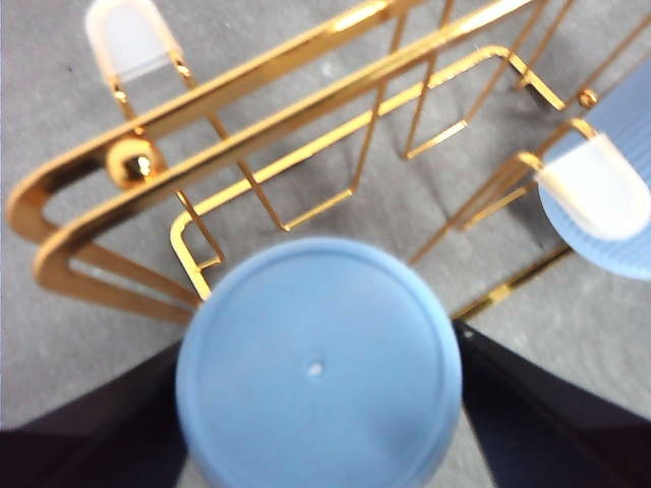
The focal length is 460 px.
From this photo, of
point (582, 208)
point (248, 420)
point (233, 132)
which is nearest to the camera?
point (248, 420)

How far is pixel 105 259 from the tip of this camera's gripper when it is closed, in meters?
0.08

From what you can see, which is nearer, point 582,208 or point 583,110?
point 582,208

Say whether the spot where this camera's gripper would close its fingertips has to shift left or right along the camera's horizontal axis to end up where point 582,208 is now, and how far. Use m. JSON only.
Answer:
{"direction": "right", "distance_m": 0.059}

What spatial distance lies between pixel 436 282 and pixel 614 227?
0.14 meters

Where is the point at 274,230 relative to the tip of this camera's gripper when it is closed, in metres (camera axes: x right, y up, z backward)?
(-0.033, 0.035, -0.128)

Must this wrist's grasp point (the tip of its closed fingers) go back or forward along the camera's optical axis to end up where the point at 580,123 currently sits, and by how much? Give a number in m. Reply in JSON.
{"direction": "forward", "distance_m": 0.061}

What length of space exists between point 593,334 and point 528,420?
180 millimetres

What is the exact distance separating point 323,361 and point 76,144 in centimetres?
25.3

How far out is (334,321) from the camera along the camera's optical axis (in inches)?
3.62

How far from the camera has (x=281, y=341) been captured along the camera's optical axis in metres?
0.09

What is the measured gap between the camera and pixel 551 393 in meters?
0.09

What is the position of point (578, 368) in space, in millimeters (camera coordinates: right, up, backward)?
(125, -64, -238)

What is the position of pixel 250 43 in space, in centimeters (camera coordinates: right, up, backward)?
(-5.2, 12.8, -29.5)

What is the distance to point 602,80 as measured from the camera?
288 millimetres

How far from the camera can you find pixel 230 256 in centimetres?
25.6

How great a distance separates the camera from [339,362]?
3.50 inches

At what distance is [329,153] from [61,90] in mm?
170

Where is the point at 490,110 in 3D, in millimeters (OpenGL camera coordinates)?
(96, 82, -281)

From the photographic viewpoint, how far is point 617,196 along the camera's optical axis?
109mm

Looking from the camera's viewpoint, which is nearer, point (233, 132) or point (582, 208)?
point (582, 208)

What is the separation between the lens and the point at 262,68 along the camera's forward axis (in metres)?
0.10

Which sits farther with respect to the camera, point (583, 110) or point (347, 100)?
point (583, 110)

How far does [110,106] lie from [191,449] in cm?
25.8

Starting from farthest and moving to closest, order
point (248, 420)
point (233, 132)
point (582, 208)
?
point (233, 132), point (582, 208), point (248, 420)

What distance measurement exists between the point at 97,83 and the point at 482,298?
0.26 metres

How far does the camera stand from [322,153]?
27.3cm
